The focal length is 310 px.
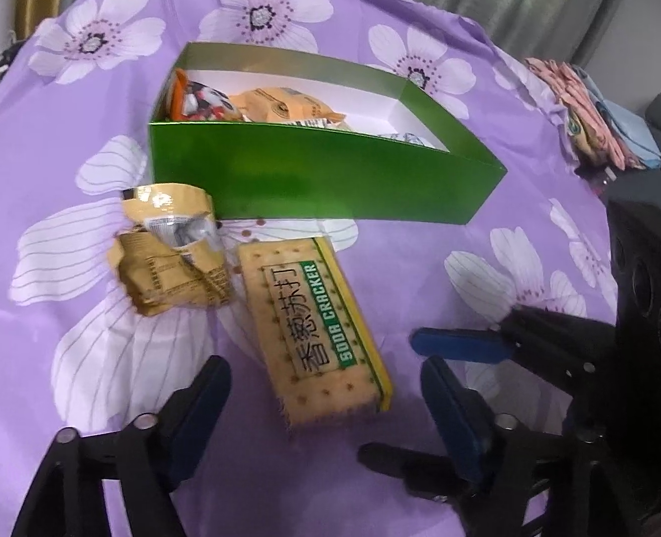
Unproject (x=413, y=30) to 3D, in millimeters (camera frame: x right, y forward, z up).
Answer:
(155, 426, 442)

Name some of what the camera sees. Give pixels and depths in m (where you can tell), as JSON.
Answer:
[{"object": "orange packet", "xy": [280, 106], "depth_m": 0.239}, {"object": "soda cracker pack", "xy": [315, 326], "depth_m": 0.141}, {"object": "crumpled gold packet", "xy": [170, 246], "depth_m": 0.120}, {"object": "green box", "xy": [330, 176], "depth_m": 0.184}, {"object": "purple flowered cloth", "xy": [56, 410]}]

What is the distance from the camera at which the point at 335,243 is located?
0.204m

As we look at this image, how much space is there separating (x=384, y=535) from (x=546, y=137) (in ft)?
2.458

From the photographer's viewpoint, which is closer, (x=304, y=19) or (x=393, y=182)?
(x=393, y=182)

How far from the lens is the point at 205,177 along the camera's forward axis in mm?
156

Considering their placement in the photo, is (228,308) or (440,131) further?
(440,131)

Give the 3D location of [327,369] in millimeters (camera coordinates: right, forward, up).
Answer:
(-1, 129, -44)

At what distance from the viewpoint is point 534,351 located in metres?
0.127

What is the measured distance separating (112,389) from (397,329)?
0.509 feet

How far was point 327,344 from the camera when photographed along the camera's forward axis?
0.137 meters

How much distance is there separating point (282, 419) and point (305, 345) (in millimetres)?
35

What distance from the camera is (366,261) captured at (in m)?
0.202

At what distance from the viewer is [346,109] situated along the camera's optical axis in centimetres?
34.7

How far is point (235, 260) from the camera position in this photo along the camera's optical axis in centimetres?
17.3

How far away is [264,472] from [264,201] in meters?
0.151

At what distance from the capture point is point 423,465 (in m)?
0.091

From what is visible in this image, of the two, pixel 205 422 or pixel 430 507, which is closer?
pixel 205 422
